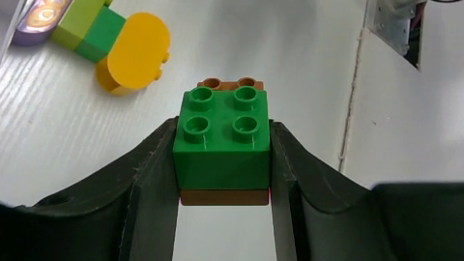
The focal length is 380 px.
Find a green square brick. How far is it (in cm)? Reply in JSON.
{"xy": [220, 150], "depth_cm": 12.1}
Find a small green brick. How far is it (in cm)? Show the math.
Position in the image: (104, 31)
Endpoints: (87, 58), (116, 13)
Size in the image = sqrt((116 - 87)**2 + (58 - 13)**2) = 54 px
Actual size ~ 4.0 cm
Distance from the camera = focal length * actual size / size in the image = 380 * 4.0 / 54 = 28.1 cm
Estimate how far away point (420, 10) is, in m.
0.603
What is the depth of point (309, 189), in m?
0.080
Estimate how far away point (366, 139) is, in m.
0.459
